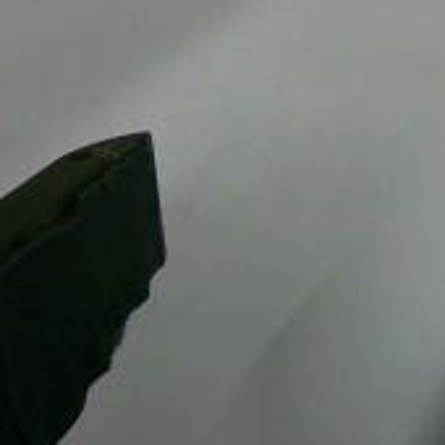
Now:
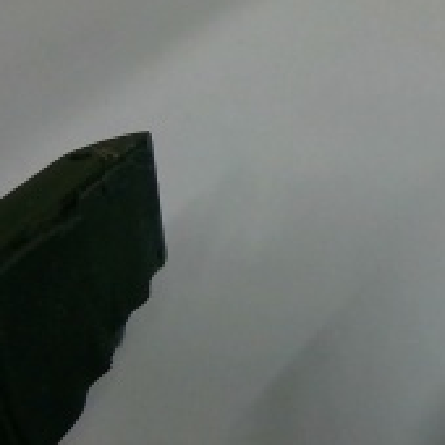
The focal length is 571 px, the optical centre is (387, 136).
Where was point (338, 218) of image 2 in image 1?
[321, 303]
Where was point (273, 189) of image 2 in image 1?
[245, 270]
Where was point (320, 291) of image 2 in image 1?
[303, 399]
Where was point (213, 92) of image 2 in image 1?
[171, 148]
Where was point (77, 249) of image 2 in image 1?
on the gripper
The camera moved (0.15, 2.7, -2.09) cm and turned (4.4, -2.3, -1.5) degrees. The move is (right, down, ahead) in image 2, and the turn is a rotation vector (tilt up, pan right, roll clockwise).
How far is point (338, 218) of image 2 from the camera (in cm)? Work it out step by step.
In image 1: (321, 303)
Lens distortion: small
Corrected for the turn = (321, 303) rotated by (-4.4, 2.3, 1.5) degrees = (338, 349)
Disparity in y = 349 - 218 = 131 px
Pixels from centre = 349 - 136 = 213 px
Depth = (focal length * move down - pixels from centre * move ahead) / disparity = (571 * 2.7 - 213 * (-2.09)) / 131 = (1541.7 - (-445.17)) / 131 = 1986.87 / 131 = 15.2 cm
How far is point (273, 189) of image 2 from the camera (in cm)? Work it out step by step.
In image 1: (245, 270)
Lens distortion: small
Corrected for the turn = (245, 270) rotated by (-4.4, 2.3, 1.5) degrees = (262, 312)
Disparity in y = 312 - 189 = 123 px
Pixels from centre = 312 - 136 = 176 px
Depth = (focal length * move down - pixels from centre * move ahead) / disparity = (571 * 2.7 - 176 * (-2.09)) / 123 = (1541.7 - (-367.84)) / 123 = 1909.54 / 123 = 15.5 cm
